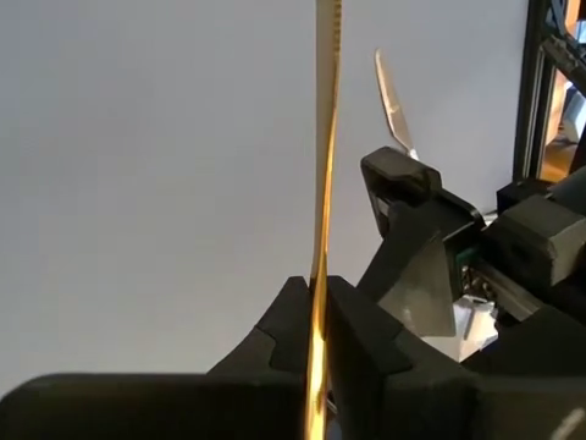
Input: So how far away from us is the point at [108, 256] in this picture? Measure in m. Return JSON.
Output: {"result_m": 0.226}
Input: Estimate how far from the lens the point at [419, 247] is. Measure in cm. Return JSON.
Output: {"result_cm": 14.1}
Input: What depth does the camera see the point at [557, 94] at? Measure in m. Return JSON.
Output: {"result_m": 0.614}
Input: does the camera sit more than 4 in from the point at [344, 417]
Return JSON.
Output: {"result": false}
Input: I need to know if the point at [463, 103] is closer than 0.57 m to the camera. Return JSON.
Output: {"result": true}
